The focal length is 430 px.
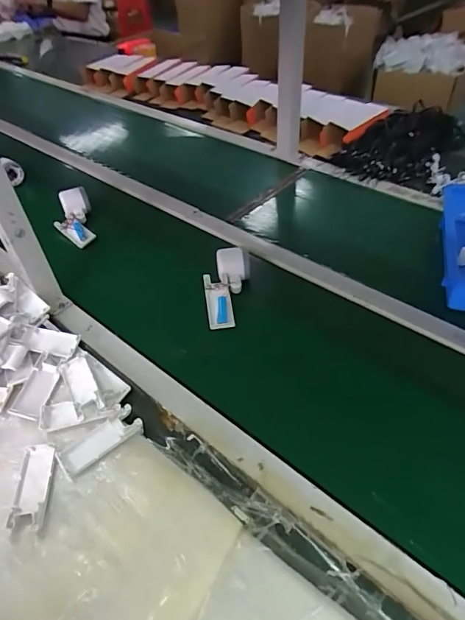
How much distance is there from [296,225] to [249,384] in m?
0.424

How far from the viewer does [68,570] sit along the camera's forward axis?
0.445 metres

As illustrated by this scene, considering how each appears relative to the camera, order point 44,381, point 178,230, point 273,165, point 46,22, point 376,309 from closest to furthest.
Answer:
point 44,381
point 376,309
point 178,230
point 273,165
point 46,22

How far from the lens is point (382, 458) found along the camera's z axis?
2.435 feet

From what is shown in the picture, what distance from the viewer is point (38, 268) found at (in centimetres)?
71.4

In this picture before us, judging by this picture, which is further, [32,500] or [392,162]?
[392,162]

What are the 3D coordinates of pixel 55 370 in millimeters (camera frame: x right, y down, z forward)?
(-255, 88, 617)

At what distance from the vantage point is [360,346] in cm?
68.1

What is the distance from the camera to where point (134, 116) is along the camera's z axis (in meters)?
1.384

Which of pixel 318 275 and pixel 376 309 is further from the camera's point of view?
pixel 318 275

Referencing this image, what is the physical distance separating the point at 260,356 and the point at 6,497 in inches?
15.60

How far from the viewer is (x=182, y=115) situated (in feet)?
4.179

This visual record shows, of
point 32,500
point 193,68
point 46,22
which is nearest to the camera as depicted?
point 32,500

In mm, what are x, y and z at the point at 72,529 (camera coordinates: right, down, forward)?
(-177, 243, 472)

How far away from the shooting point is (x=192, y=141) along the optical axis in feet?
4.222

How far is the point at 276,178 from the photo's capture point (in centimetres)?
111.9

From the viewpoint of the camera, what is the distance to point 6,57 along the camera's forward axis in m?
1.771

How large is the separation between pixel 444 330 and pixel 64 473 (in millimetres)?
577

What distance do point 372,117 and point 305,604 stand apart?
3.679 ft

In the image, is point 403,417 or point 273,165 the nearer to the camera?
point 403,417

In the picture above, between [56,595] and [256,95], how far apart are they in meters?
1.436

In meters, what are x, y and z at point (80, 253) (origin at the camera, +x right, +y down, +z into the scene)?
(-0.311, -0.115, 0.876)

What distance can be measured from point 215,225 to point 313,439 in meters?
0.467
